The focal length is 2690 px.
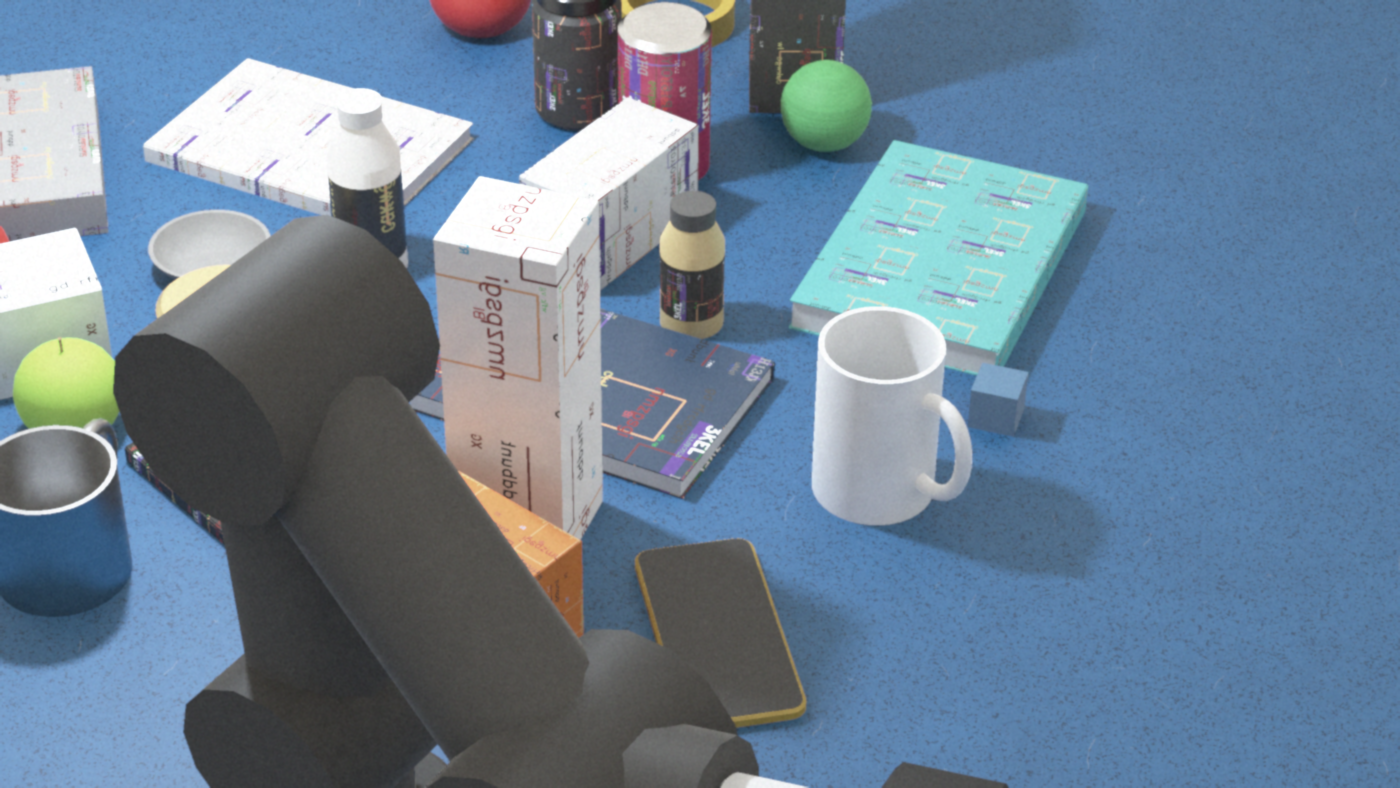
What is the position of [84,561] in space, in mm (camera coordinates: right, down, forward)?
(-358, 97, 1566)

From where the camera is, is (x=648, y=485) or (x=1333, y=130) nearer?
(x=648, y=485)

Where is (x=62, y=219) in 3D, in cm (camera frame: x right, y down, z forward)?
(-44.5, -12.2, 187.7)

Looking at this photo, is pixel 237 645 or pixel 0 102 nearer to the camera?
pixel 237 645

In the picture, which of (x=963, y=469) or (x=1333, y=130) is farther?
(x=1333, y=130)

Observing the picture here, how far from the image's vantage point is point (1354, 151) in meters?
1.995

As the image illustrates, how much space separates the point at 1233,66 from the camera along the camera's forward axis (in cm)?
208.8

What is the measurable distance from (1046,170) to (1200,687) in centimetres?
53.8

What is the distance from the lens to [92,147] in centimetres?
191.6

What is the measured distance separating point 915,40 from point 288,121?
0.496m

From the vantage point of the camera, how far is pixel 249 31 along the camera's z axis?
2111 millimetres

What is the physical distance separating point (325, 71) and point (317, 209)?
0.194 metres

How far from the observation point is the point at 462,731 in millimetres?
1179

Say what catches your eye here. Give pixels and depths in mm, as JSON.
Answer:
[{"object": "mug", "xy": [882, 418], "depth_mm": 1605}, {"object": "ball", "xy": [826, 106], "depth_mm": 1940}]

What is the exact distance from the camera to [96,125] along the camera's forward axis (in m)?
1.940

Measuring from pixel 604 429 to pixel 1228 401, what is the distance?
41.0 cm

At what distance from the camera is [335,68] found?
206.9 cm

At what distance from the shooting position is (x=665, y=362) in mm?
1758
